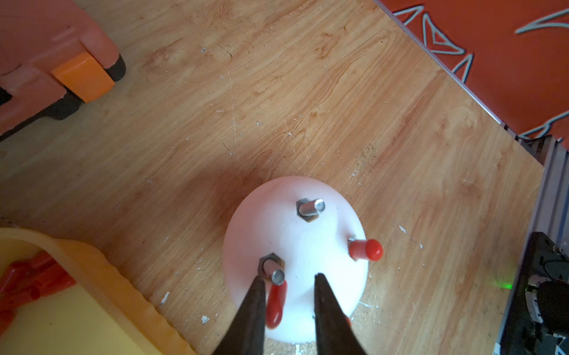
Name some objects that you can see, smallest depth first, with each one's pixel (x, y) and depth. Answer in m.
- red plastic cap: [276, 297]; 0.103 m
- metal bolt: [273, 271]; 0.110 m
- metal bolt: [315, 207]; 0.110 m
- red plastic cap: [370, 250]; 0.110 m
- white round disc: [267, 222]; 0.131 m
- red plastic cap: [66, 281]; 0.170 m

